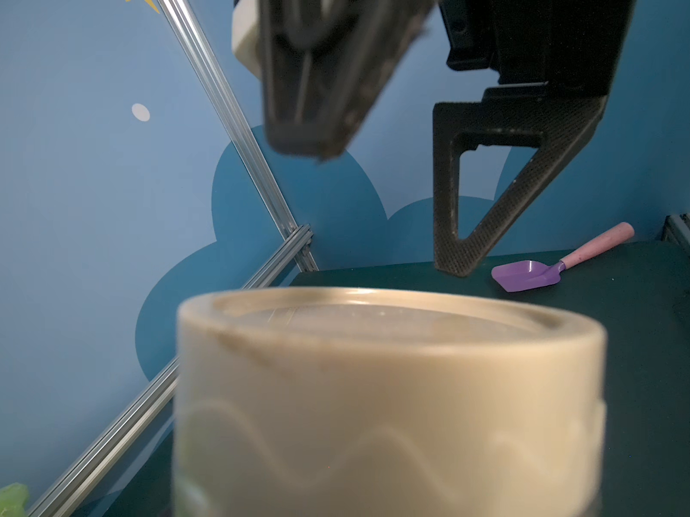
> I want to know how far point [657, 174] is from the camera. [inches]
15.3in.
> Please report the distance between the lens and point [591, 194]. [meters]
0.430m.
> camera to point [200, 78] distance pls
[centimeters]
55.3cm.
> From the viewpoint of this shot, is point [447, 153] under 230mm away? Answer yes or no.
Yes.
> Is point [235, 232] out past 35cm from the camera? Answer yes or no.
Yes.
